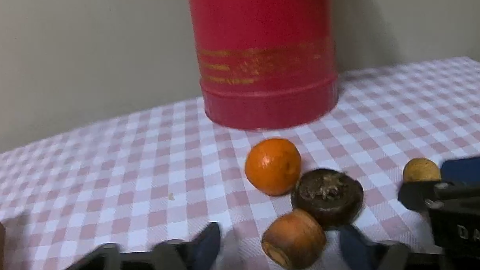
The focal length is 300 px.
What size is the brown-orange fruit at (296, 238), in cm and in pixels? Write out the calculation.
Physical size ≈ 3.0 cm
Endpoints: (275, 262), (314, 220)
Size in pixels = √((314 - 275)² + (262 - 220)²) = 57 px
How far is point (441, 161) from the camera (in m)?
0.223
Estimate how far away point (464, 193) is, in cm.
10.4
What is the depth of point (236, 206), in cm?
20.1
